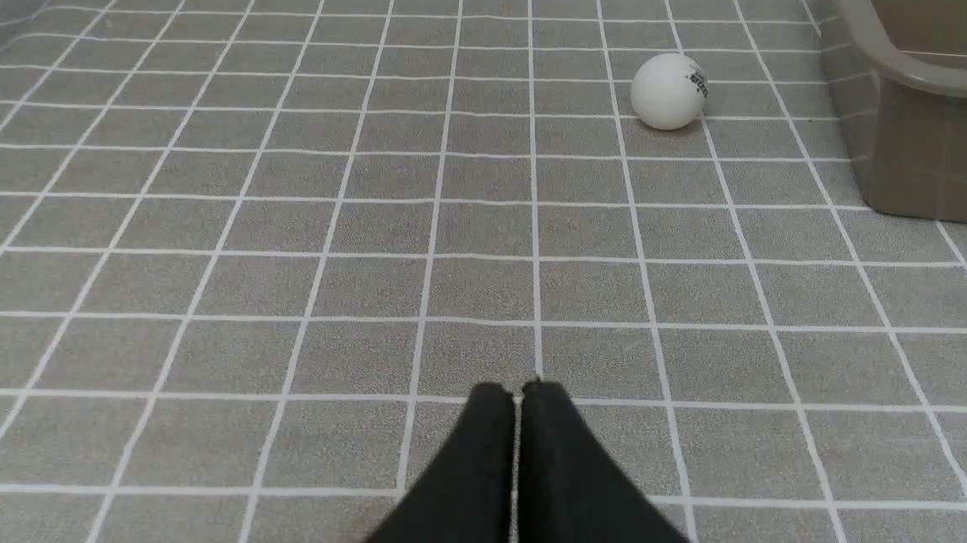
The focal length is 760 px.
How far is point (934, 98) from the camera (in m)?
0.319
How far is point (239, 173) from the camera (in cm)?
38.0
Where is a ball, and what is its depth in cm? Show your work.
Position in the image: (669, 92)
Opposite edges: (669, 52), (669, 130)
Span in the image = 130 − 52 = 78 px
Real span ≈ 4.2 cm
Distance = focal length × real span ÷ span in the image = 760 × 4.2 ÷ 78 = 40.9 cm
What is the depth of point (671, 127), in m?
0.421
